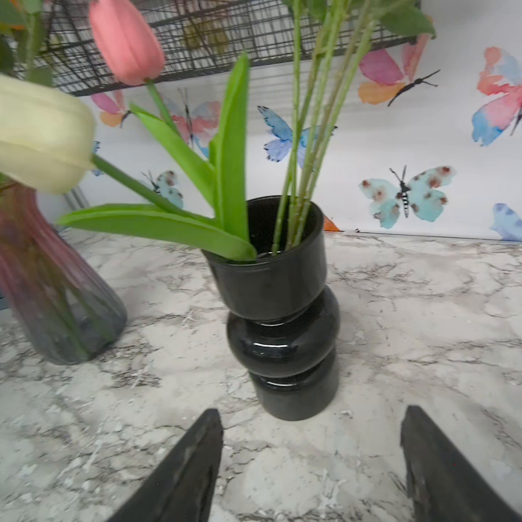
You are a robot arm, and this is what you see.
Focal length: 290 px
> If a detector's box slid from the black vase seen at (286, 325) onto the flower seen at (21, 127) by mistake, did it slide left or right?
left
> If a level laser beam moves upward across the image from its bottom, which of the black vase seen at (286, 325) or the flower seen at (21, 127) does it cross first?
the black vase
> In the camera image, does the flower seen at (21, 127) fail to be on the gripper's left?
no
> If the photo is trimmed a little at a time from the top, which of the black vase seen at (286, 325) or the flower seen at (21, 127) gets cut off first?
the flower
